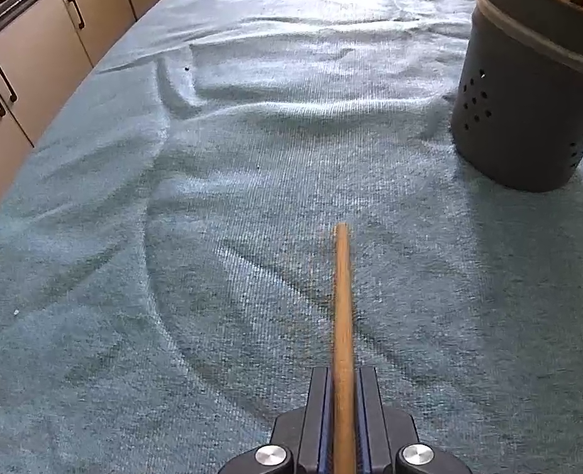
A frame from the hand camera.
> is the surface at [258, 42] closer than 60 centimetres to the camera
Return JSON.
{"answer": true}
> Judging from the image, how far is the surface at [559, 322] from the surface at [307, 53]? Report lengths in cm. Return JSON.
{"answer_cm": 23.7}
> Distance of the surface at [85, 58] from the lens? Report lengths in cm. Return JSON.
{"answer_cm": 104.5}
